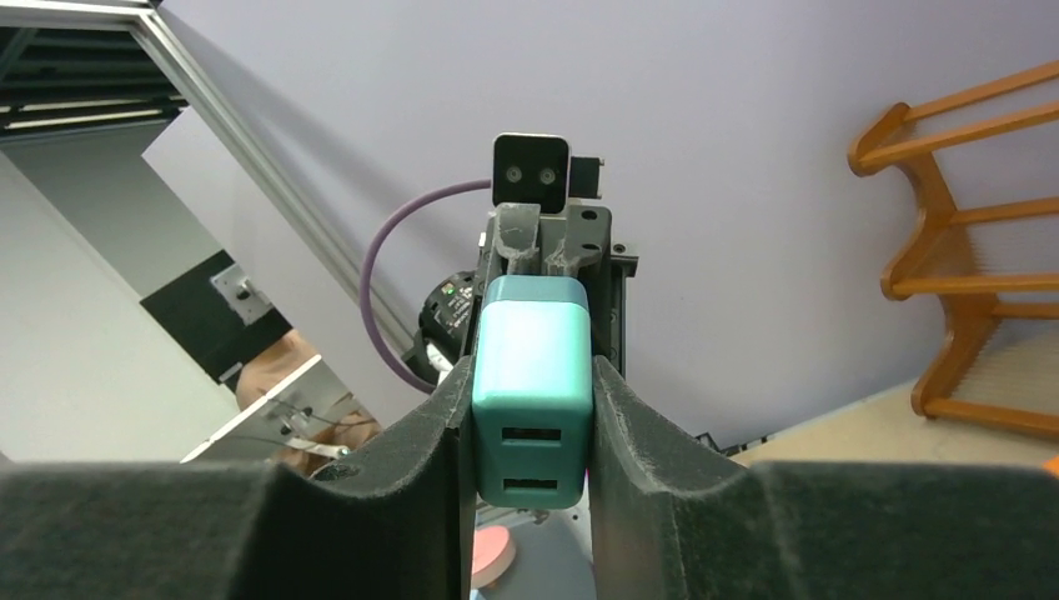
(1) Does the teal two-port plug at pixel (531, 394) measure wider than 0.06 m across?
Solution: no
